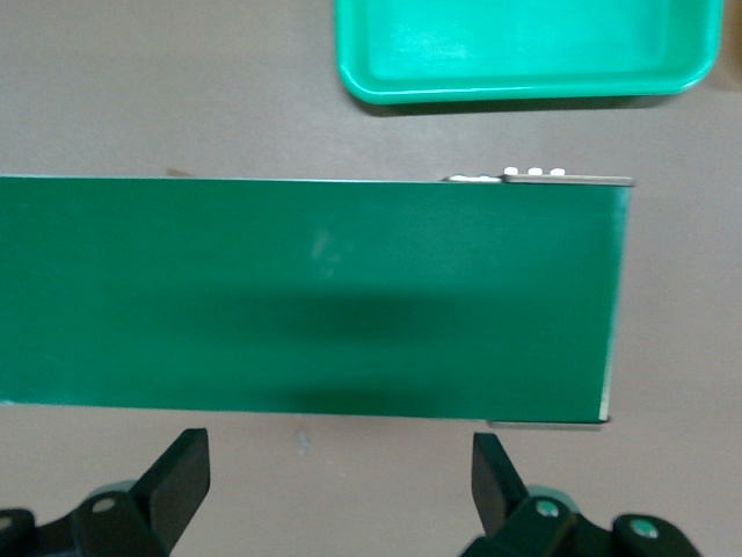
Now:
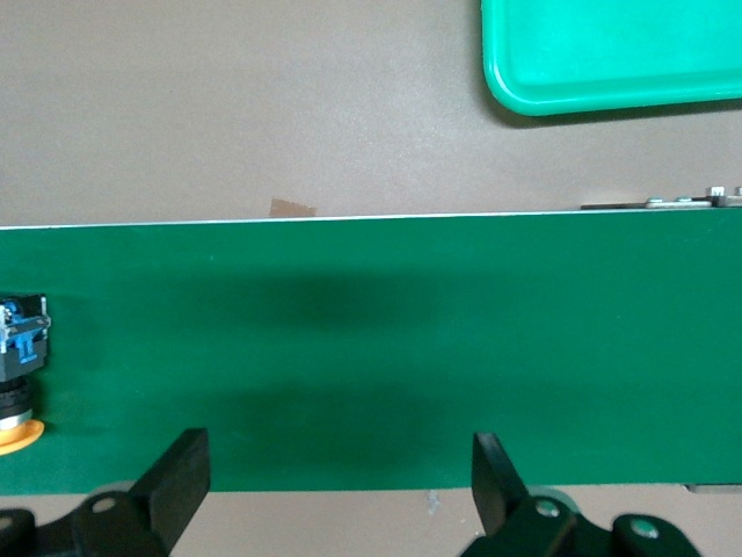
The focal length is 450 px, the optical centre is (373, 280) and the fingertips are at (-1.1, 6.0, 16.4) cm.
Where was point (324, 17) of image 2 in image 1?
[213, 16]
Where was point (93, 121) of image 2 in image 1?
[17, 93]
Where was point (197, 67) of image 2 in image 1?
[106, 53]
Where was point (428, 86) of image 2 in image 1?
[300, 78]
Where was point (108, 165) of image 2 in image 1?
[30, 131]
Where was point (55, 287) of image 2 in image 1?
out of view
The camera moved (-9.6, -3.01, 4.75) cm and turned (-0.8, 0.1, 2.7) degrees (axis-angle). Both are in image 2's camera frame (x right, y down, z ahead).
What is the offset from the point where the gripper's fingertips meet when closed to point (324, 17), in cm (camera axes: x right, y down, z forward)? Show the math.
Match in image 1: (213, 16)
Lens distortion: small
Corrected for the turn = (213, 16) rotated by (0.8, -0.1, -2.7) degrees = (198, 15)
Shift in x = 198 - 324 = -126 px
Pixels from centre = 198 - 373 = -175 px
Depth = (focal length * move right - pixels from centre * move ahead) / shift = (450 * (-9.6) - (-175) * 4.75) / (-126) = (-4320 - (-831.25)) / (-126) = -3488.75 / (-126) = 27.7 cm
Right of the camera = (x - centre x) * depth / focal length = (324 - 373) * 27.7 / 450 = -3.0 cm
Down from the camera = (y - centre y) * depth / focal length = (17 - 280) * 27.7 / 450 = -16.2 cm
From the fingertips = (right, down, depth) - fingertips = (-3.0, -16.2, 27.7) - (-1.1, 6.0, 16.4) = (-1.9, -22.2, 11.3) cm
Between the fingers? no
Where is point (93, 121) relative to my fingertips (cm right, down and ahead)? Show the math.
Match in image 1: (17, 93)
Lens distortion: small
Corrected for the turn = (17, 93) rotated by (0.8, -0.1, -2.7) degrees = (5, 102)
Shift in x = 5 - 93 = -88 px
Pixels from centre = 5 - 373 = -368 px
Depth = (focal length * move right - pixels from centre * move ahead) / shift = (450 * (-9.6) - (-368) * 4.75) / (-88) = (-4320 - (-1748)) / (-88) = -2572 / (-88) = 29.2 cm
Right of the camera ~ -18.4 cm
Down from the camera ~ -10.5 cm
From the fingertips = (right, down, depth) - fingertips = (-18.4, -10.5, 29.2) - (-1.1, 6.0, 16.4) = (-17.3, -16.5, 12.8) cm
Between the fingers? no
